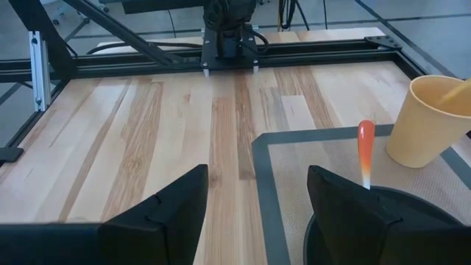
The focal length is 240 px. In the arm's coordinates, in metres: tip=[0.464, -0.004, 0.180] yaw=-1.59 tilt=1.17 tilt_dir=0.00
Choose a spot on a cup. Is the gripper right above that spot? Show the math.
Cup: pixel (433, 121)
Going straight down, the gripper lands: below the picture
Offset right in the picture ≈ 0.206 m
Offset up in the picture ≈ 0.135 m
Picture right, in the arm's axes = (cos(yaw), sin(yaw)) = (cos(-1.59), sin(-1.59)) = (-0.019, -1.000)
Picture up, in the arm's axes = (-sin(yaw), cos(yaw)) = (1.000, -0.019)
Move = offset right × picture right + offset up × picture up = 0.206 × (-0.019, -1.000) + 0.135 × (1.000, -0.019) = (0.131, -0.209) m
Target = tip + move = (0.464, -0.004) + (0.131, -0.209) = (0.595, -0.213) m
Length of the move = √(0.131² + (-0.209)²) = 0.247 m
Lined up (within 0.02 m)? 0.247 ≥ 0.02, so no
